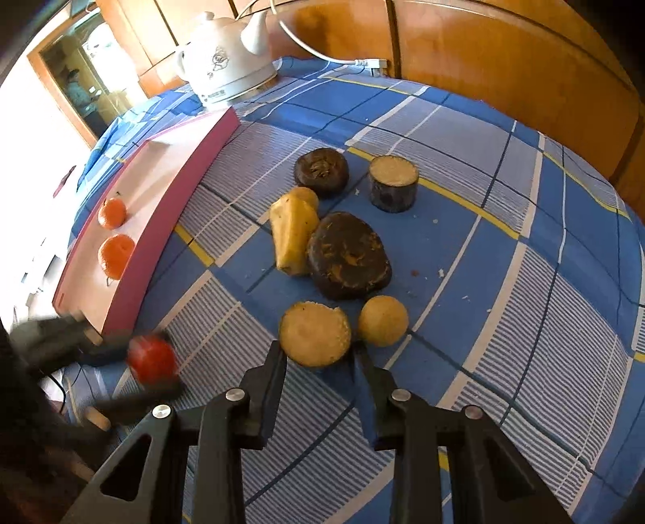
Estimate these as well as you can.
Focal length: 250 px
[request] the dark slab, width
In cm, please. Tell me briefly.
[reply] 4.3 cm or so.
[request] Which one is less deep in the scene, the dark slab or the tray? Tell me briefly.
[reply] Closer: the dark slab
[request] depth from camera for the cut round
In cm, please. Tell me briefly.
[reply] 10.9 cm, roughly.
